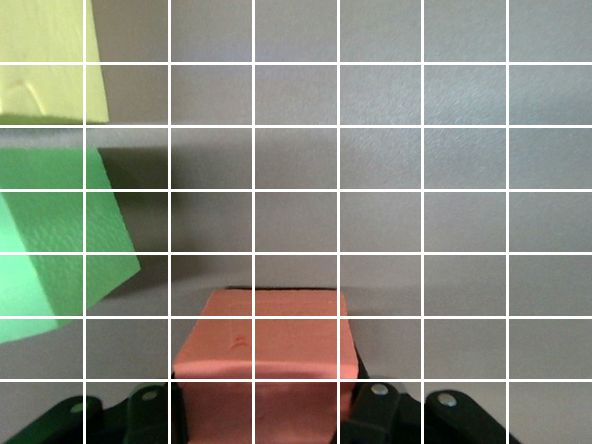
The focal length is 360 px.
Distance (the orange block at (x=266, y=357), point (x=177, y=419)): 4 centimeters.
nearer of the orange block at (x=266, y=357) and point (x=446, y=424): Point (x=446, y=424).
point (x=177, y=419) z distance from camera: 12 centimeters.
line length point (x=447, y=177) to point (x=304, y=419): 12 centimeters.
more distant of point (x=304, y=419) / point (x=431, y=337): Point (x=431, y=337).
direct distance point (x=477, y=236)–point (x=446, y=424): 10 centimeters.
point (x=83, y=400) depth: 11 centimeters.
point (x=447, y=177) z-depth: 16 centimeters.
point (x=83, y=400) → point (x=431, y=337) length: 15 centimeters.
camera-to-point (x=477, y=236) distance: 17 centimeters.
